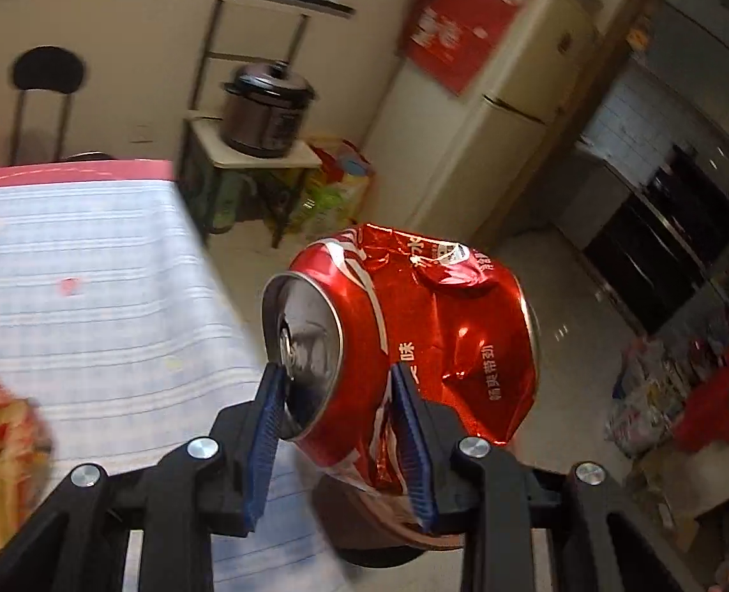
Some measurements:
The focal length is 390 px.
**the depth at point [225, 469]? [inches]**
Its depth is about 2.8 inches.

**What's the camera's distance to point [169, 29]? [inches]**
Somewhere near 36.9 inches.

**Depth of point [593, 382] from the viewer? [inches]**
74.7 inches or so.

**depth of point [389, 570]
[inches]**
35.6 inches.

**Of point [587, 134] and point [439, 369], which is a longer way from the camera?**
That would be point [587, 134].

